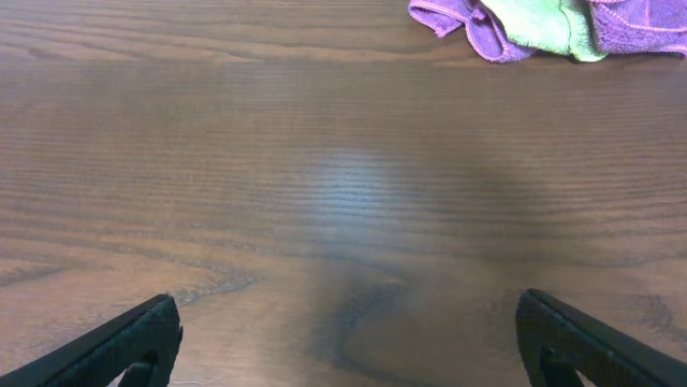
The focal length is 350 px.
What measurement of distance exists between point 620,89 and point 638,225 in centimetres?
11.6

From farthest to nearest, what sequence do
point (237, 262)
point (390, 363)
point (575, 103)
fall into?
point (575, 103), point (237, 262), point (390, 363)

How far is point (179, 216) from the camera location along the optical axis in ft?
0.699

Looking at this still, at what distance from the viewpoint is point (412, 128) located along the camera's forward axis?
245 mm

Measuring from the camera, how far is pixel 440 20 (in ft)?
0.984

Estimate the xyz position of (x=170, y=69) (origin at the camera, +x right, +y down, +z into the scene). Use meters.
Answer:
(-0.139, -0.100, 0.282)

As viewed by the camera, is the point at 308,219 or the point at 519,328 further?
the point at 308,219

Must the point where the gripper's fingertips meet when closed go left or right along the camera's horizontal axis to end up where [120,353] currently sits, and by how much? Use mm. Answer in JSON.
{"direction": "left", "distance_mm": 47}

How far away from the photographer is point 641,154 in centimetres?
22.8

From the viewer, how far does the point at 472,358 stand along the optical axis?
0.553ft

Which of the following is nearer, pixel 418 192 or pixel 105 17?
pixel 418 192

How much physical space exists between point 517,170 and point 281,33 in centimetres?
22.2

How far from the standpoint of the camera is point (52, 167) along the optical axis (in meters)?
0.235

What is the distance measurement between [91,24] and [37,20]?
5.4cm

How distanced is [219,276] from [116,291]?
0.057 metres

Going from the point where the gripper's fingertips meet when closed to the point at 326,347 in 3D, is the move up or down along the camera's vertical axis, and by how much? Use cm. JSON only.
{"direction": "down", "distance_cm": 4.3}

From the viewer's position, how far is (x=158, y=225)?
0.690 feet

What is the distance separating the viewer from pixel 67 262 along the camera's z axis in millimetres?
199

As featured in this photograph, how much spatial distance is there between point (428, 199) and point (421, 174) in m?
0.018

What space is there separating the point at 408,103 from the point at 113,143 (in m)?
0.213

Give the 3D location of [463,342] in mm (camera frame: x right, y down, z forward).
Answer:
(61, 75, 172)

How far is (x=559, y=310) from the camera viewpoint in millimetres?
79

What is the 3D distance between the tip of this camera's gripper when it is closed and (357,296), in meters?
0.094

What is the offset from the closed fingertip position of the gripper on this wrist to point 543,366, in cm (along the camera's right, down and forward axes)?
(4.7, 0.5, -1.6)

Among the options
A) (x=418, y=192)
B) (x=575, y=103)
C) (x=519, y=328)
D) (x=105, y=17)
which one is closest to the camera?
(x=519, y=328)

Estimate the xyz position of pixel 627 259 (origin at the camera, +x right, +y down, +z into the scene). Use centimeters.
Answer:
(16.0, 3.8, 19.2)

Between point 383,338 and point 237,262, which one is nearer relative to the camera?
point 383,338
